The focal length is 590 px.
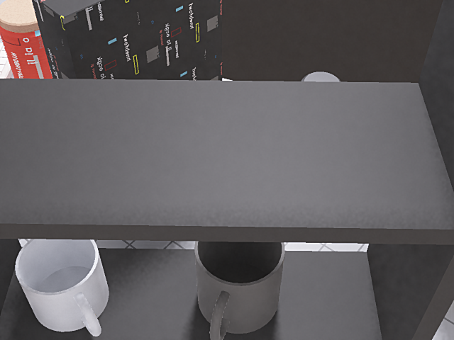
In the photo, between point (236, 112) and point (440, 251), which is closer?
point (440, 251)

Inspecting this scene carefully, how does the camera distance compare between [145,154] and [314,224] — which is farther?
[145,154]

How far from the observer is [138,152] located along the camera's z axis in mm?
457

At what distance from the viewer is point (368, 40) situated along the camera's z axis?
3.809 ft

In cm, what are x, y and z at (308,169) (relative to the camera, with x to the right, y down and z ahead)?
(6.2, 0.0, 44.5)

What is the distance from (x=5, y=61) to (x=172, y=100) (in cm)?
56.9

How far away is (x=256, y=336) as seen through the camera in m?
0.630

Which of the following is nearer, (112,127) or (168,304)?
(112,127)

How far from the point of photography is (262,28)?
4.356 feet

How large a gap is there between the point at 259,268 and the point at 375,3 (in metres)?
0.644

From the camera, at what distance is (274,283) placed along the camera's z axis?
0.589m

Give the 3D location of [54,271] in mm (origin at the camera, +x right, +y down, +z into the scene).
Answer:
(-199, 118, 680)

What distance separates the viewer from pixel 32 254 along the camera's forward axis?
634 millimetres

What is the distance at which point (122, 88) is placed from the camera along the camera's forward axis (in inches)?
20.08

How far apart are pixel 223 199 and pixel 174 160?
54 mm

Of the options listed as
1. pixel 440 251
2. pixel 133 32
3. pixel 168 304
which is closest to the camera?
pixel 440 251

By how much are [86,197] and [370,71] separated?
2.947 feet

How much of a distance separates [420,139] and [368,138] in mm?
41

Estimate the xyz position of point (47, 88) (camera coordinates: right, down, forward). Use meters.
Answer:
(-0.155, -0.070, 0.510)

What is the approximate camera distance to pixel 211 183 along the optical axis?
17.16 inches

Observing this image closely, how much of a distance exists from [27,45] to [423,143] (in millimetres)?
589

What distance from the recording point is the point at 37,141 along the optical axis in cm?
46.6

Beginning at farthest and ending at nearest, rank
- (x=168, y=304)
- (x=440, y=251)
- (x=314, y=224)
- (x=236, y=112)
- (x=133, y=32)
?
(x=168, y=304), (x=133, y=32), (x=236, y=112), (x=440, y=251), (x=314, y=224)
